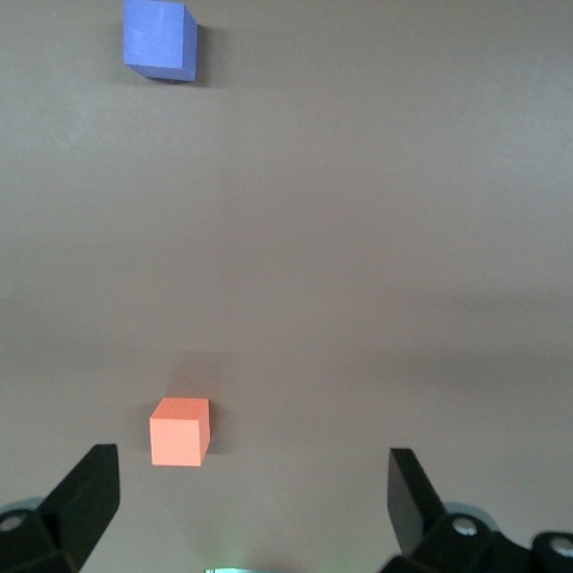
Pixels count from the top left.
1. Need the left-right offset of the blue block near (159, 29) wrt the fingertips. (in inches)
The side-to-side move that centers the gripper on the blue block near (159, 29) is 4.5 in left.
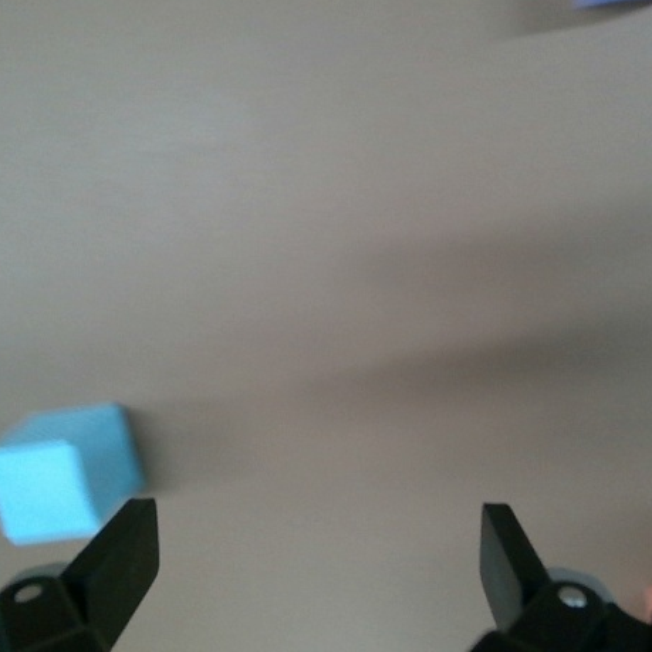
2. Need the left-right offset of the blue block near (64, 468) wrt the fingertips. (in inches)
The side-to-side move that centers the gripper on the blue block near (64, 468) is 6.5 in left.
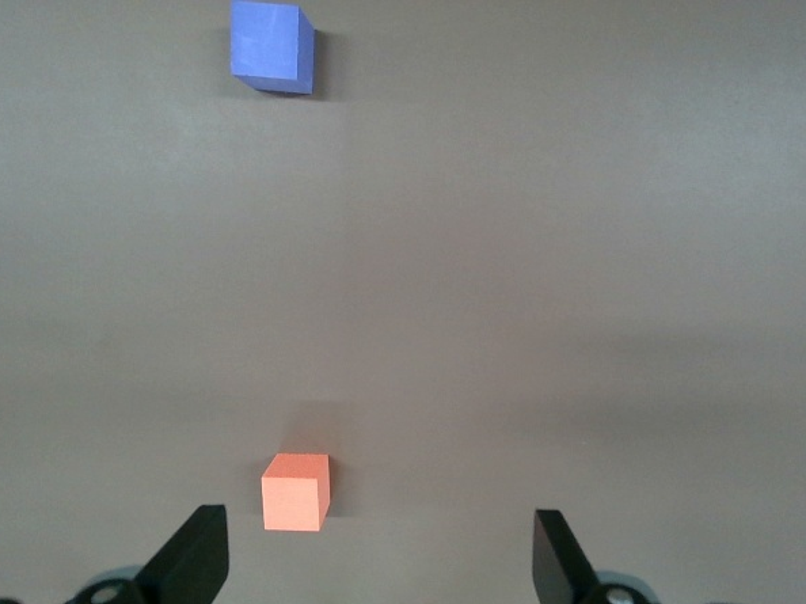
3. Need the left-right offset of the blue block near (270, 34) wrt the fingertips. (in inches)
The side-to-side move that centers the gripper on the blue block near (270, 34) is 4.6 in left.
